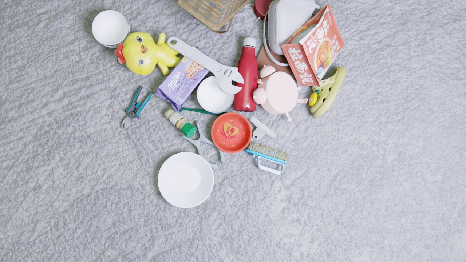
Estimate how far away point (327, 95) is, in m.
1.038
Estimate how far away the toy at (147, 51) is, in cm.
104.8
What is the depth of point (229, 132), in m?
1.050
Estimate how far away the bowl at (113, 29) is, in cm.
105.1
